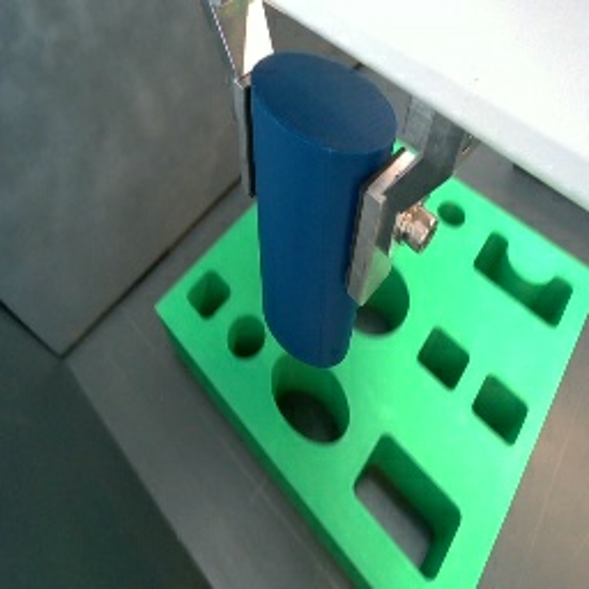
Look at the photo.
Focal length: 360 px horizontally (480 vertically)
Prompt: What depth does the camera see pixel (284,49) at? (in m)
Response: ~0.401 meters.

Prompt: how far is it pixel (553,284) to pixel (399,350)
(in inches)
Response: ~5.1 inches.

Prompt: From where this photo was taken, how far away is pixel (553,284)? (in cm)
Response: ~26.3 centimeters.

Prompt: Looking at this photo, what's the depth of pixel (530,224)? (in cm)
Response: ~34.6 centimeters.

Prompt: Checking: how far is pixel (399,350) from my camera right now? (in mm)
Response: ~238 millimeters.

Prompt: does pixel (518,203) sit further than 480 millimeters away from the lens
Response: No.

